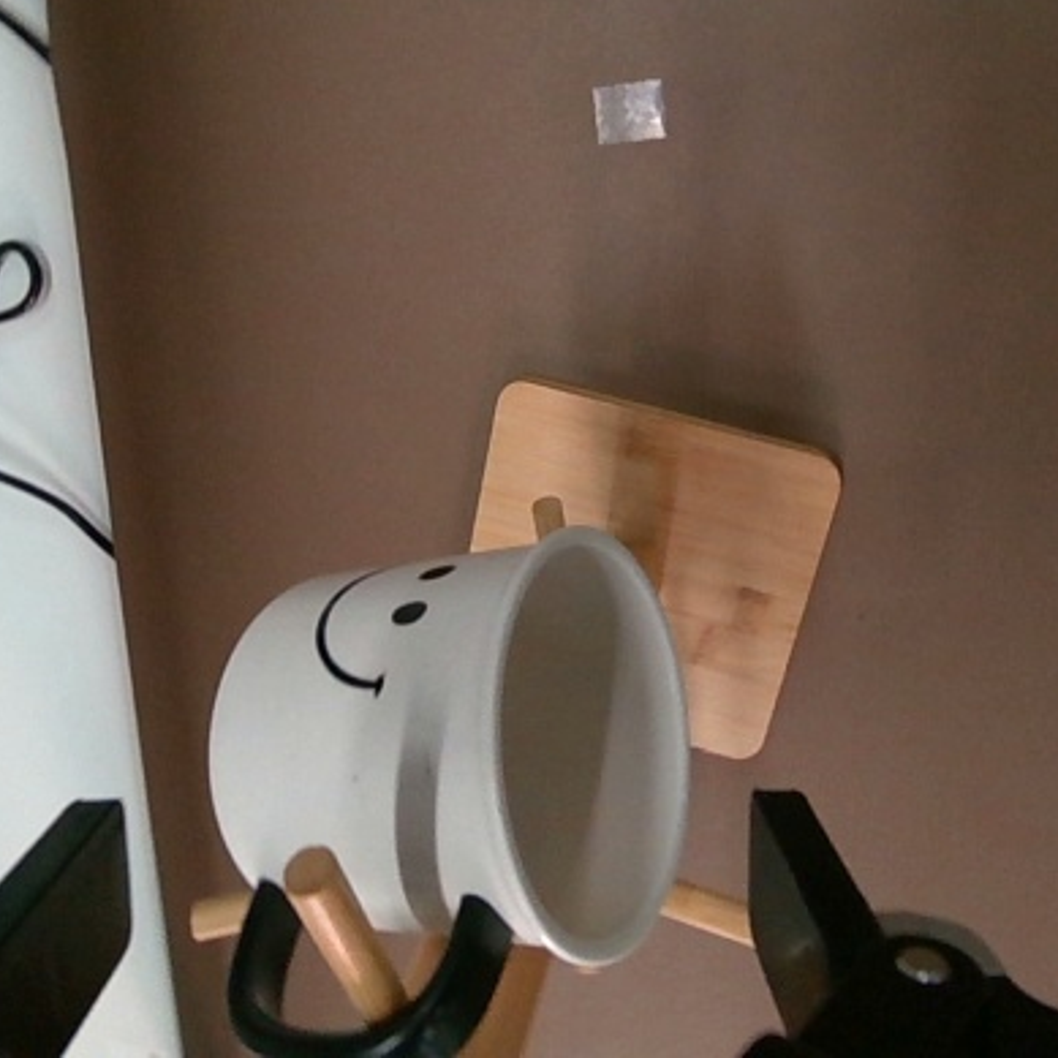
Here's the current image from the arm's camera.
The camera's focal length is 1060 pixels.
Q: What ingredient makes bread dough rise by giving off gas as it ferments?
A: Yeast
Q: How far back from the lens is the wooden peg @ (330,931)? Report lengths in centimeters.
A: 18.2 cm.
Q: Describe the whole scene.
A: A white mug with a smiley face and a black handle hangs on a wooden stand with pegs and a square base. The stand is on a plain brown surface, with a small shiny square patch near the top and something white with black lines along the left edge. Black gripper fingers show at the lower left and lower right.
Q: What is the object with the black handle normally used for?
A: It is normally used for drinking hot drinks such as coffee or tea.
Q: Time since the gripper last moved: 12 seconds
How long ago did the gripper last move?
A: 12 seconds
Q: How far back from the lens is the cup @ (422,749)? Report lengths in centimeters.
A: 20.4 cm.
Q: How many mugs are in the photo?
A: One
